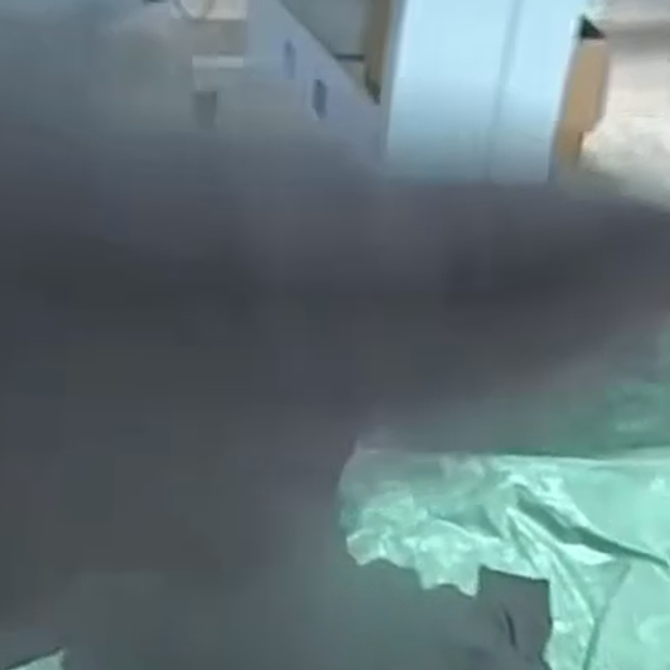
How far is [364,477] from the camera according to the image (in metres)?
1.39

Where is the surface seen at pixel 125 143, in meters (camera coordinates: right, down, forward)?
(-0.485, -0.443, 2.301)

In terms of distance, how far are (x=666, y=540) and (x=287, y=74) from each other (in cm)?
103.0

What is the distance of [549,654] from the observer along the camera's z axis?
3.894 feet

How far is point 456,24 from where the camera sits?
141.0 centimetres

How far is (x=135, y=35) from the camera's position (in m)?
2.21

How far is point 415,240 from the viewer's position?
1.58m

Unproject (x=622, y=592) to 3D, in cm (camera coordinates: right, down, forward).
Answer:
(34.0, 30.3, 125.7)

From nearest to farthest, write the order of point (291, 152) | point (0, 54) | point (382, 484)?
point (382, 484), point (291, 152), point (0, 54)

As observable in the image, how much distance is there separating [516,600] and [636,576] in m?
0.15

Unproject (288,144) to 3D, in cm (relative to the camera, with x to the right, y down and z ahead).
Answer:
(-8.6, -35.3, 186.5)

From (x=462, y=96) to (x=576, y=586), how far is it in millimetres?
682

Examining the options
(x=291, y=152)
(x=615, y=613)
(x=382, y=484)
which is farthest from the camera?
(x=291, y=152)

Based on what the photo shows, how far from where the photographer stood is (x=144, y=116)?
2295mm

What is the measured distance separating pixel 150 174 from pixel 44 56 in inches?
13.94

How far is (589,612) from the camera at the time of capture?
1.23 meters

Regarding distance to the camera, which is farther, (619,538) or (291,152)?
(291,152)

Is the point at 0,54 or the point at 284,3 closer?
the point at 284,3

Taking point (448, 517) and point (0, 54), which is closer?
point (448, 517)

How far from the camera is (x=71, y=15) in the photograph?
216.5 cm

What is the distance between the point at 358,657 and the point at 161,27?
5.599 feet

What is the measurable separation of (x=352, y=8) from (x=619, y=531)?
3.818 ft

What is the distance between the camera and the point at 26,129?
222.3 centimetres
